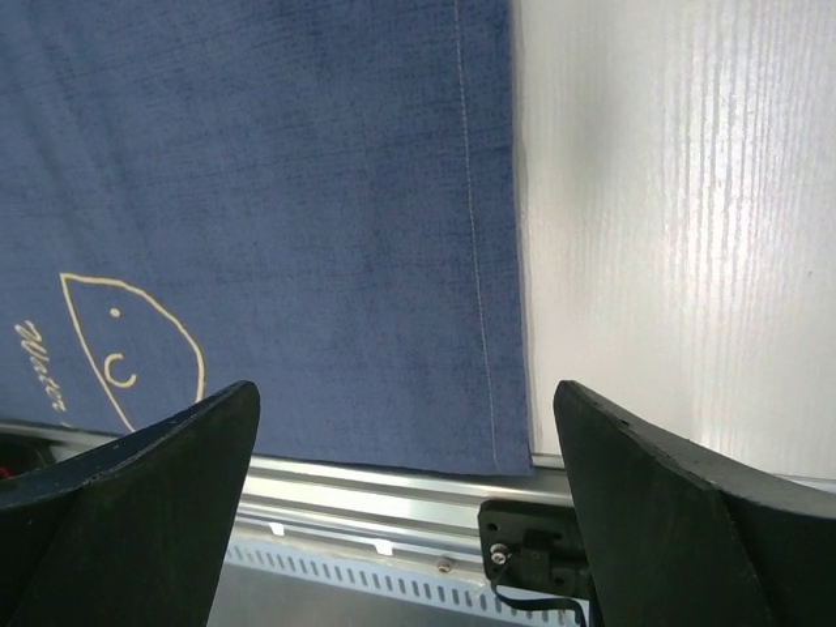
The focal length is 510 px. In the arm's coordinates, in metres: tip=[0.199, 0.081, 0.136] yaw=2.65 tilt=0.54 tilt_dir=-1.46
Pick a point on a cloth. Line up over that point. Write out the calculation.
Cloth: pixel (259, 192)
Going straight down, the gripper lands at: (487, 260)
Offset right in the image ≈ -0.127 m
Offset up in the image ≈ 0.025 m
Image right, in the arm's axes = (cos(yaw), sin(yaw)) = (cos(2.65), sin(2.65)) = (-0.882, 0.472)
Image up, in the arm's axes = (-sin(yaw), cos(yaw)) = (-0.472, -0.882)
Move = offset right × image right + offset up × image up = -0.127 × (-0.882, 0.472) + 0.025 × (-0.472, -0.882) = (0.100, -0.082) m
Goal = tip + move = (0.199, 0.081) + (0.100, -0.082) = (0.299, -0.001) m
Length of the move = √(0.100² + (-0.082)²) = 0.129 m
Lined up before the move (within 0.02 m)? 0.129 ≥ 0.02, so no
